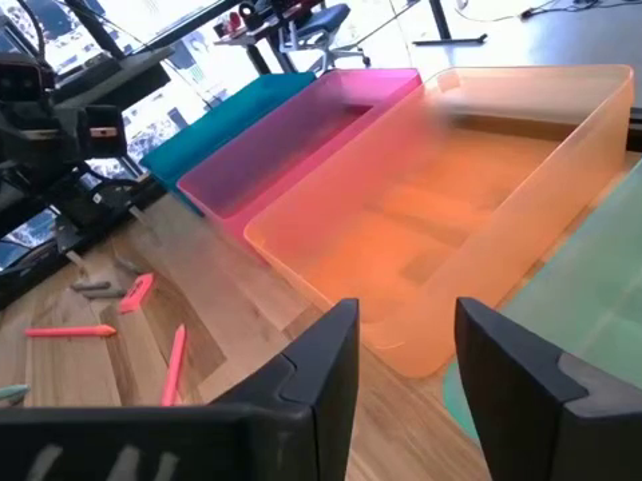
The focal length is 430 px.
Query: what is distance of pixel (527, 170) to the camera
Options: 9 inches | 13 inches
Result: 13 inches
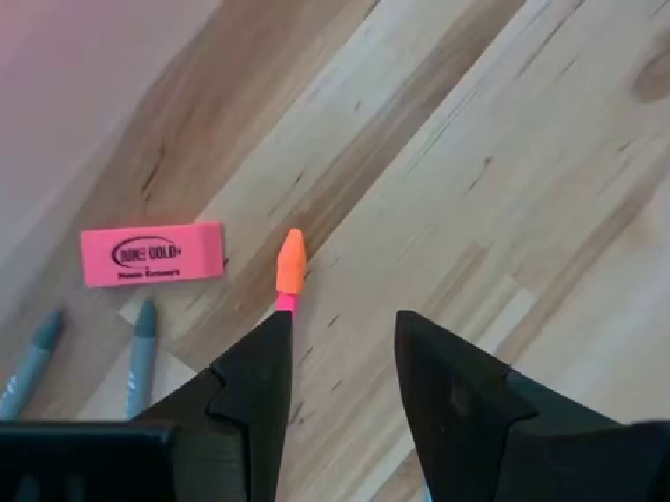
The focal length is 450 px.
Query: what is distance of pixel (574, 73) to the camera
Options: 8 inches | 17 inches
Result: 8 inches
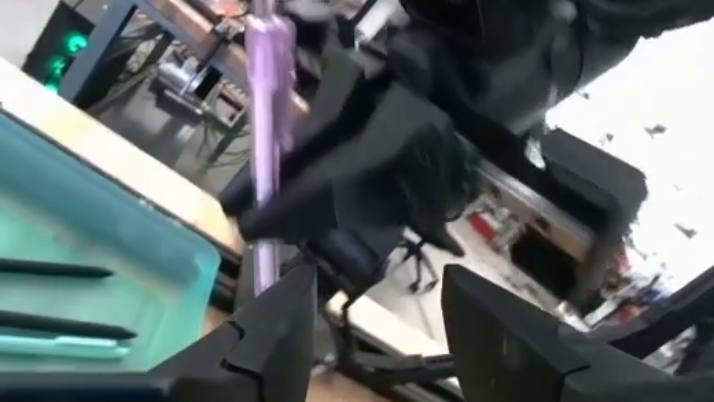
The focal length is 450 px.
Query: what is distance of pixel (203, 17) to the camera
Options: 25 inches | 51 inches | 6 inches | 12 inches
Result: 51 inches
